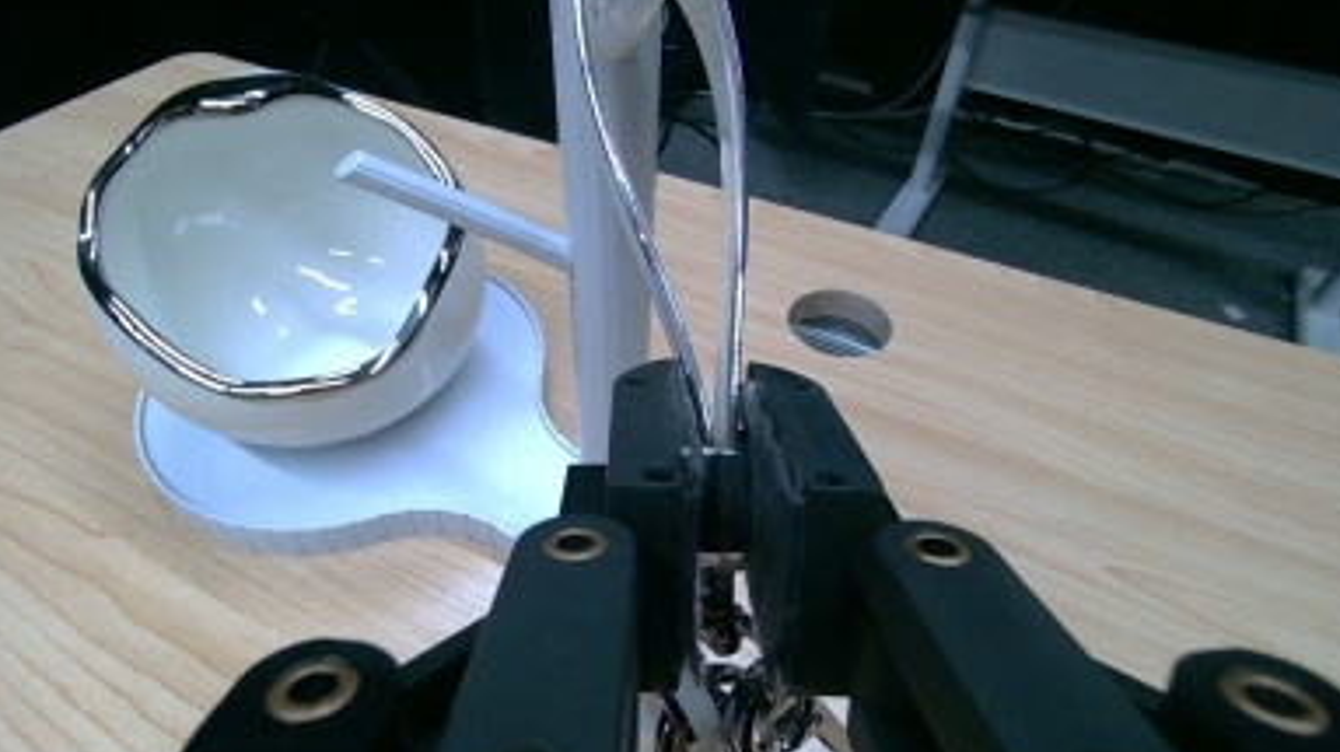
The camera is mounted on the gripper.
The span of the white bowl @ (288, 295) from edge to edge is 13.3 cm.
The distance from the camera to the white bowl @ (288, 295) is 31.5 cm.
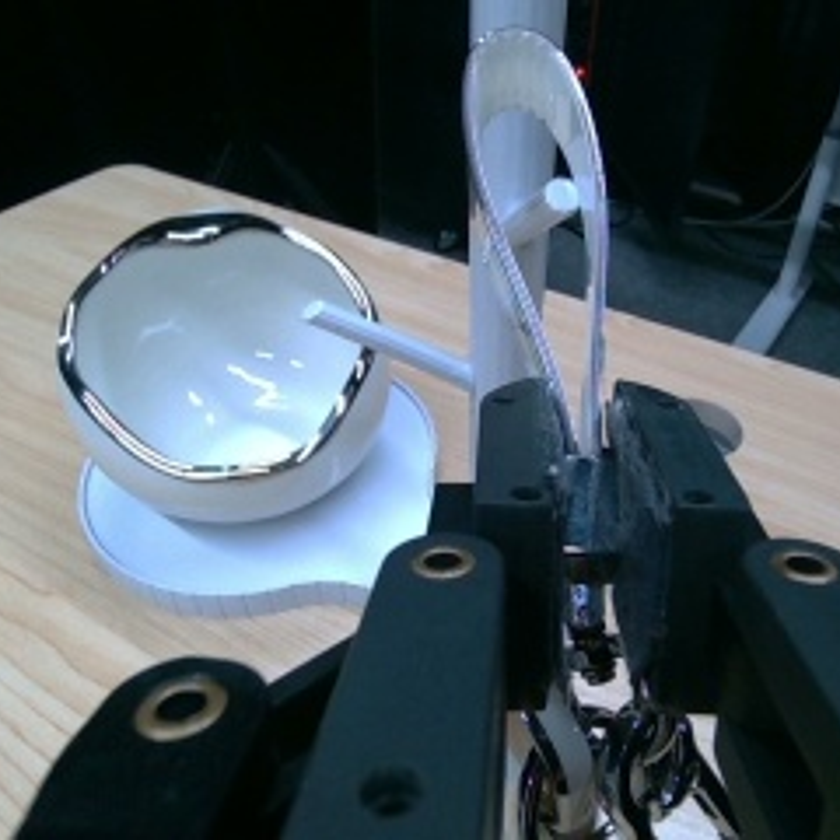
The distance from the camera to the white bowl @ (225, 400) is 36.6 cm.
